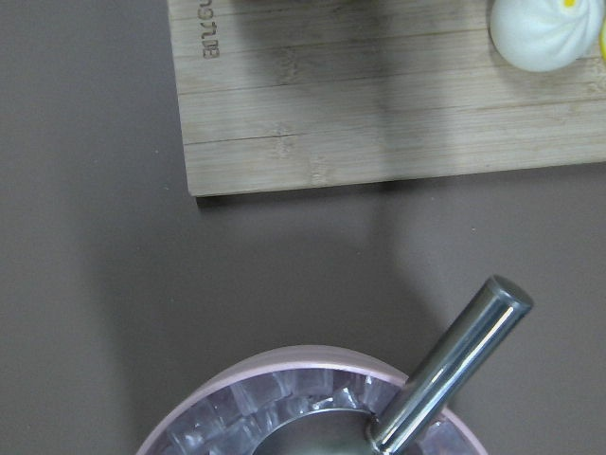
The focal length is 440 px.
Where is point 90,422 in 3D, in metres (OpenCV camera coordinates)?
(-0.153, 0.141, 0.313)

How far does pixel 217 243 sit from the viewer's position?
0.298 meters

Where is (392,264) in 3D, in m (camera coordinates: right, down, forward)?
(0.060, 0.026, 0.297)

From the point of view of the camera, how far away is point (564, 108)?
27.0 cm

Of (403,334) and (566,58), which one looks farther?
(403,334)

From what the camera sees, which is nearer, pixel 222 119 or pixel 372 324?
pixel 222 119

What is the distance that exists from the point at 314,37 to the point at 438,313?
0.197 metres

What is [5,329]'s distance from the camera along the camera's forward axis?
1.011ft

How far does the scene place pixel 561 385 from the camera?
302 mm

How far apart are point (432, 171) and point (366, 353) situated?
131 millimetres

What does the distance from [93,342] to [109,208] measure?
0.096 m

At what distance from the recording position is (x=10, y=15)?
0.287 metres

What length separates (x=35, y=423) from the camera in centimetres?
31.4

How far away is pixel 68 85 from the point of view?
290 millimetres

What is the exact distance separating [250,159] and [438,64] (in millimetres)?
130

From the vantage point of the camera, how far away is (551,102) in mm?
269

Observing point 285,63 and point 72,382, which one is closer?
point 285,63

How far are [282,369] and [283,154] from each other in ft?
0.431

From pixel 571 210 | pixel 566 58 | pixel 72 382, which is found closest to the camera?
pixel 566 58

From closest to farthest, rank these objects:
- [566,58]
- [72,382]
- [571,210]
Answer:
[566,58]
[571,210]
[72,382]

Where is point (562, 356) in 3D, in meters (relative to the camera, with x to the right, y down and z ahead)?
(0.178, 0.090, 0.300)

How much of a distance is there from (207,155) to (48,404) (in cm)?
21.4

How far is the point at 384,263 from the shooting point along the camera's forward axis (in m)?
0.297
